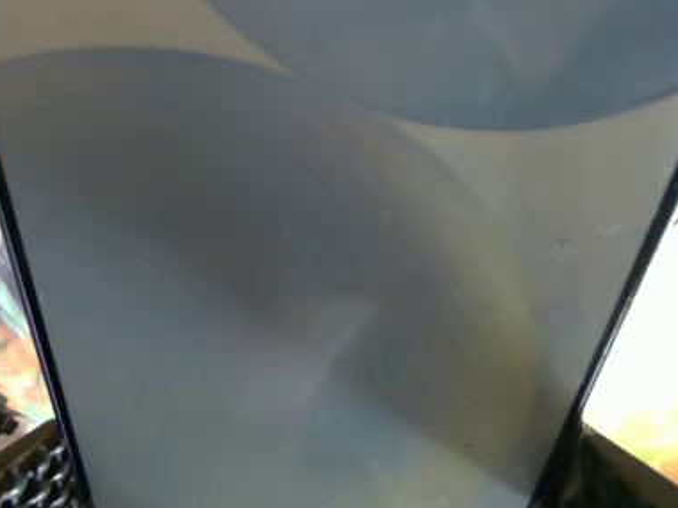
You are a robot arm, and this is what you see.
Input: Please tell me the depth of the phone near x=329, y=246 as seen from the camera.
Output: 7.1 cm
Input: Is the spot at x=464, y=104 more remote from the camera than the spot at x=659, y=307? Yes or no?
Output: No
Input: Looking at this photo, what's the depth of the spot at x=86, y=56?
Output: 5.8 cm
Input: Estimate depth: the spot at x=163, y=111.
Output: 6.2 cm
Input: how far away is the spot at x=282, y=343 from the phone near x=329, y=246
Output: 1.6 cm
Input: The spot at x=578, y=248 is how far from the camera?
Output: 7.2 cm
